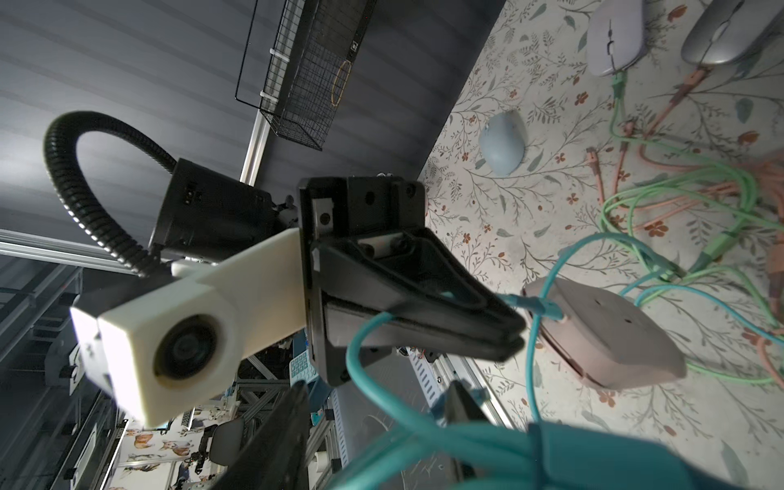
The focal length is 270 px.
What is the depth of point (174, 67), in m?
0.51
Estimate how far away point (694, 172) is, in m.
0.27
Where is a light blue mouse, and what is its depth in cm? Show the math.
Location: (502, 143)
Edges: (498, 114), (506, 175)
Span in pixels = sqrt((506 - 498)^2 + (175 - 114)^2) = 62 px
Physical span ≈ 10.2 cm
Depth = focal length * physical span / span in pixels = 270 * 10.2 / 62 = 44.4 cm
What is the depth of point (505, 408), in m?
0.38
